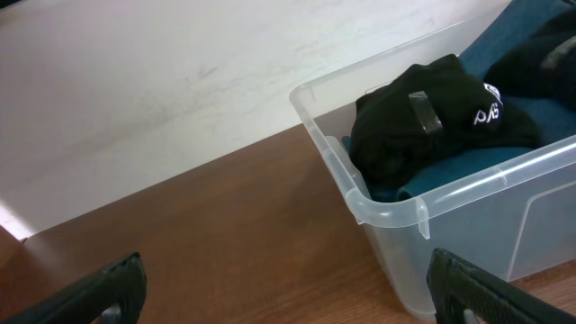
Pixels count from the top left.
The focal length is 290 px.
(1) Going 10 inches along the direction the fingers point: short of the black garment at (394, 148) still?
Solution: Nope
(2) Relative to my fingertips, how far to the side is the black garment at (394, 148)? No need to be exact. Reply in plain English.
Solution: Probably 3 inches right.
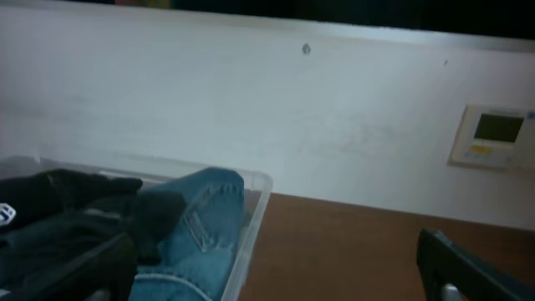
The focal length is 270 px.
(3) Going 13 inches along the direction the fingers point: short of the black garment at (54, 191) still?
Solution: Nope
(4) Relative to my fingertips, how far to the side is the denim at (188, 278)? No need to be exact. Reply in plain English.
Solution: Probably 2 inches left.
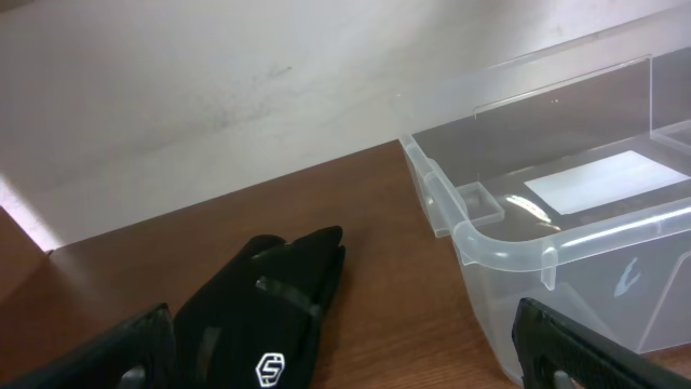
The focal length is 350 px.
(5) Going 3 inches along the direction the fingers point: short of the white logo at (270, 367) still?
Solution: Yep
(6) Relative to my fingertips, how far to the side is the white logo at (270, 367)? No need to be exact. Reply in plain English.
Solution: Probably 2 inches left.
